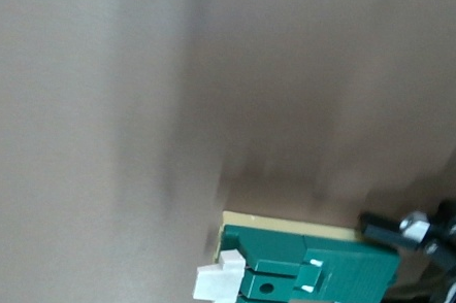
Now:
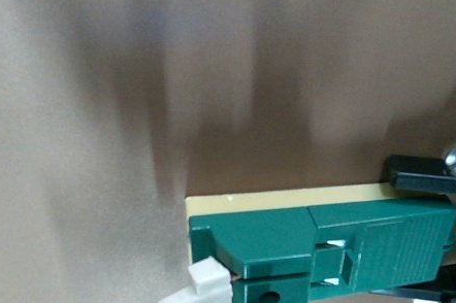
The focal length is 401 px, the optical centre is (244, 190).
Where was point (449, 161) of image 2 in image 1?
[402, 224]
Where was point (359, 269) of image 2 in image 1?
[328, 284]
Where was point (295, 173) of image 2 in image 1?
[299, 210]
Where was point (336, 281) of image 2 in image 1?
[311, 289]
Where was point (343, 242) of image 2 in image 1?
[321, 263]
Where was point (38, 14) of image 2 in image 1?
[168, 83]
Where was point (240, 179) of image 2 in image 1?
[262, 207]
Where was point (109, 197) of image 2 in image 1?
[174, 200]
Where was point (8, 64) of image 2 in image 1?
[140, 107]
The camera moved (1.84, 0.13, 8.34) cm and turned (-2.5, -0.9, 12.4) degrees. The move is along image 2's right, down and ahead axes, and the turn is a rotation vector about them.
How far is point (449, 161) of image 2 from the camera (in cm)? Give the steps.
In image 1: (402, 224)
Lens distortion: small
Without the rotation = (402, 224) rotated by (2.5, 0.9, -12.4) degrees = (411, 171)
Disparity in x = 411 − 449 = -38 px
Pixels from centre = 411 − 244 = 167 px
Depth = (focal length × move right − pixels from centre × move ahead) ÷ disparity = (401 × 1.84 − 167 × 8.34) ÷ (-38) = (737.84 − 1392.78) ÷ (-38) = -654.94 ÷ (-38) = 17.2 cm
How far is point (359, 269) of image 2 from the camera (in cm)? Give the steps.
In image 1: (328, 284)
Lens distortion: small
Without the rotation = (328, 284) rotated by (2.5, 0.9, -12.4) degrees = (350, 245)
Disparity in y = 245 − 269 = -24 px
Pixels from centre = 245 − 190 = 55 px
Depth = (focal length × move down − pixels from centre × move ahead) ÷ disparity = (401 × 0.13 − 55 × 8.34) ÷ (-24) = (52.13 − 458.7) ÷ (-24) = -406.57 ÷ (-24) = 16.9 cm
